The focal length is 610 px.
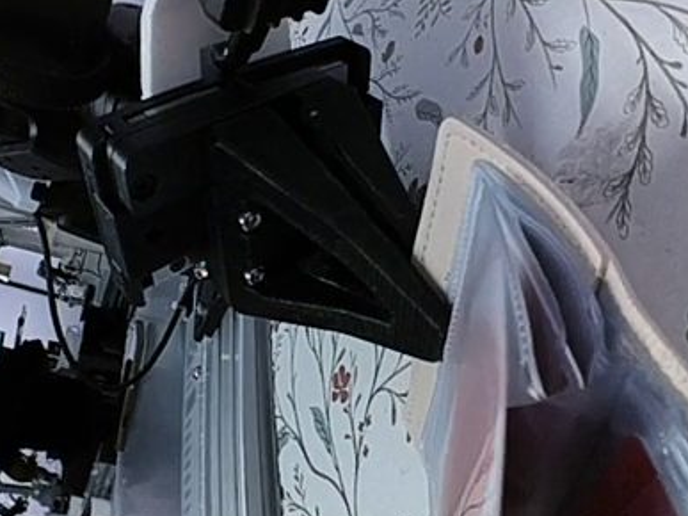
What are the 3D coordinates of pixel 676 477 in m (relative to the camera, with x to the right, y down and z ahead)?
(0.055, 0.037, 0.086)

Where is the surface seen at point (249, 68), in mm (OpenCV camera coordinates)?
(-30, -58, 180)

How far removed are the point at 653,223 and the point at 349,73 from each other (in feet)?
0.381

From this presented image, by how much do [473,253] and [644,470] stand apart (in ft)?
0.188

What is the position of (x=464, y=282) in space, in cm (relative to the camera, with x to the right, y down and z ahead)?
(2.7, 0.5, 13.2)

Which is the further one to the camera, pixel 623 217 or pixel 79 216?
pixel 79 216

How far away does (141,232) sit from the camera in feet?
0.558

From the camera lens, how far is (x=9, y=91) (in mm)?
190

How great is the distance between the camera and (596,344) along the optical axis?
0.101 metres

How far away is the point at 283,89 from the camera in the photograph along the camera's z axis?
172 mm

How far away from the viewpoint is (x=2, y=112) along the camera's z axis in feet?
0.810

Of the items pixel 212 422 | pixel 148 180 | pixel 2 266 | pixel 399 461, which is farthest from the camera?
pixel 2 266

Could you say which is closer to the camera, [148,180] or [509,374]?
[509,374]

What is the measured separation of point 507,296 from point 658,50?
0.257 feet

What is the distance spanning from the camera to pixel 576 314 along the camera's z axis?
105mm

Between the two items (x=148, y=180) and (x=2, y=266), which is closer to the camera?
(x=148, y=180)

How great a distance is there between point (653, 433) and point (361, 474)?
133 millimetres

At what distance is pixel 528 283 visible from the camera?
0.109 m

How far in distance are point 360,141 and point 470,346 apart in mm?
69

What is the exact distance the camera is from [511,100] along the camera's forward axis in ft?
0.605

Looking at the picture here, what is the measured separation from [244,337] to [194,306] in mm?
129

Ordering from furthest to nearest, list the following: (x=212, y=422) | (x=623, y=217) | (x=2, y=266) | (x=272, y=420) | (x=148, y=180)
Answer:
(x=2, y=266) > (x=212, y=422) > (x=272, y=420) > (x=148, y=180) > (x=623, y=217)

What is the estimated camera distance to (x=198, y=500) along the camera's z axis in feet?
1.224
